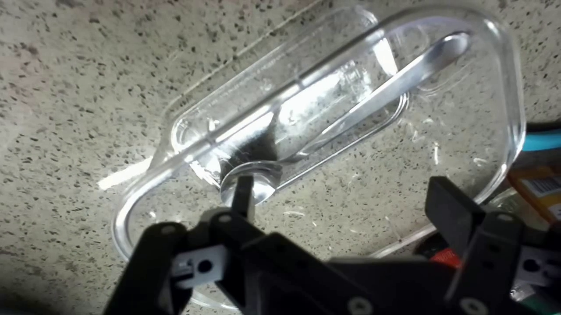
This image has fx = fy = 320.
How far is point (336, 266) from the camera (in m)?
0.095
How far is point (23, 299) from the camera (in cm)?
27.8
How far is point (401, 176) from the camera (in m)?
0.276
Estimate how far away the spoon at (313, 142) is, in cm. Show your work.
True size: about 19.8 cm
Edge pixels: (222, 200), (468, 47)
Apparent size = sqrt((468 - 222)^2 + (200 - 47)^2) = 290 px
Depth = focal length * true size / apparent size = 320 * 19.8 / 290 = 21.8 cm
